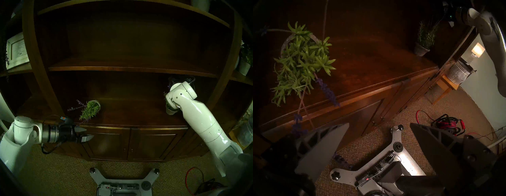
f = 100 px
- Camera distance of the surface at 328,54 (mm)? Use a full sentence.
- The depth of the surface at 328,54 is 296 millimeters.
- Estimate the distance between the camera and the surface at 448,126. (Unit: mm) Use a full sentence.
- The camera's distance to the surface at 448,126 comes out to 1029 millimeters.
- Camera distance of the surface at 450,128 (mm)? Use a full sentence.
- From the lens, the surface at 450,128 is about 1038 millimeters away.
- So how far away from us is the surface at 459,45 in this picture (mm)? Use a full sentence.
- Measured from the camera, the surface at 459,45 is 457 millimeters away.
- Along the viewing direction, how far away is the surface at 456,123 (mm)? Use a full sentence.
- Seen from the camera, the surface at 456,123 lies at a depth of 1110 millimeters.
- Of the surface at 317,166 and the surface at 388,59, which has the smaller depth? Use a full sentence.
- Weighing the surface at 317,166 against the surface at 388,59 for camera distance, the nearer is the surface at 317,166.
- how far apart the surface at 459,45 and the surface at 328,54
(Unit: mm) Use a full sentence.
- A straight line from the surface at 459,45 to the surface at 328,54 would be 670 millimeters long.
